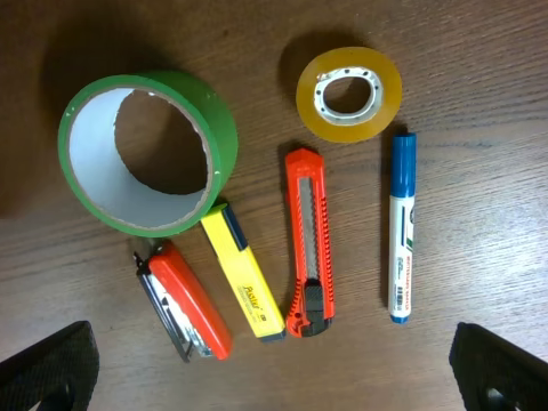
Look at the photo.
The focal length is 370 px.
TCP approach distance the wide green tape roll seen at (150,212):
0.134 m.
fingertip offset to the marker seen at (403,142):
0.073 m to the right; 0.014 m up; 0.142 m forward.
the yellow tape roll seen at (347,62) alignment move from the gripper axis:
0.037 m to the right; 0.058 m up.
end effector to the yellow tape roll seen at (347,62) axial:
0.140 m.
left or right from the gripper to the wide green tape roll seen at (150,212):
Left.
